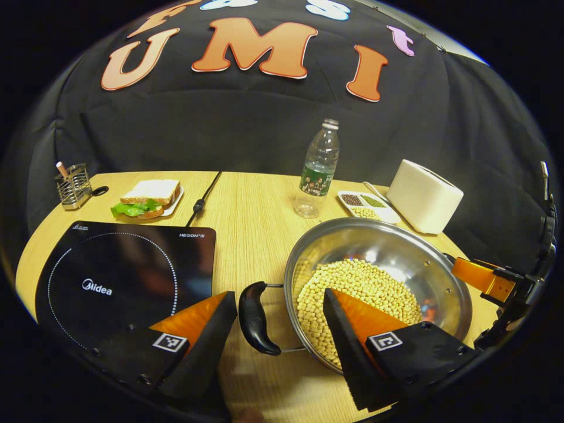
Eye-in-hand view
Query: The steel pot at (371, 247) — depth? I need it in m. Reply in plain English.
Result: I'd estimate 0.286 m.
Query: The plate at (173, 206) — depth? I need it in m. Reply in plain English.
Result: I'd estimate 0.345 m.
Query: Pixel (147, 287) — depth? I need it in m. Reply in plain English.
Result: I'd estimate 0.145 m.
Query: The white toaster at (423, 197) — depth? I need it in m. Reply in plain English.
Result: I'd estimate 0.392 m.
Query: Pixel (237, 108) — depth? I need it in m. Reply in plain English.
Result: I'd estimate 0.450 m.
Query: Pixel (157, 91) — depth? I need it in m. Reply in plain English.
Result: I'd estimate 0.370 m.
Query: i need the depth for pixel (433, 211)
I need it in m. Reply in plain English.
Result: 0.370 m, roughly.
